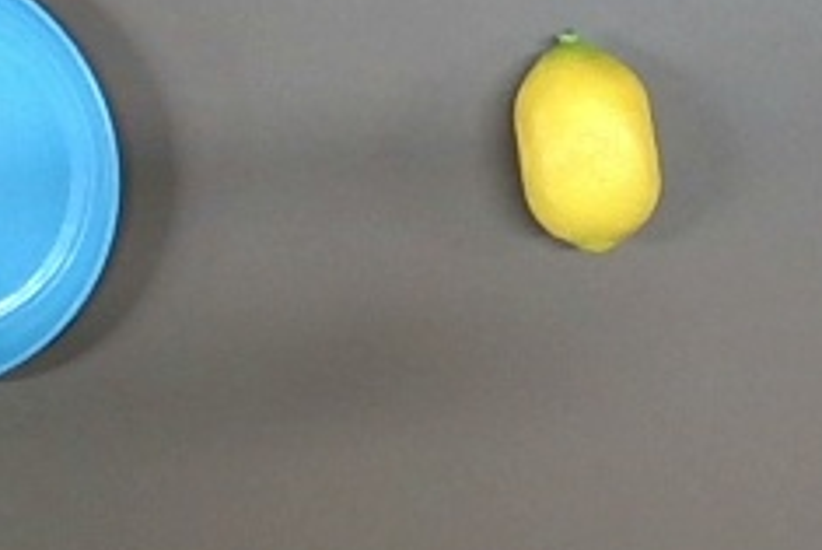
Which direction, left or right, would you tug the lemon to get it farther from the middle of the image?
right
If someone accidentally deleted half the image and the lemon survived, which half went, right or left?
left
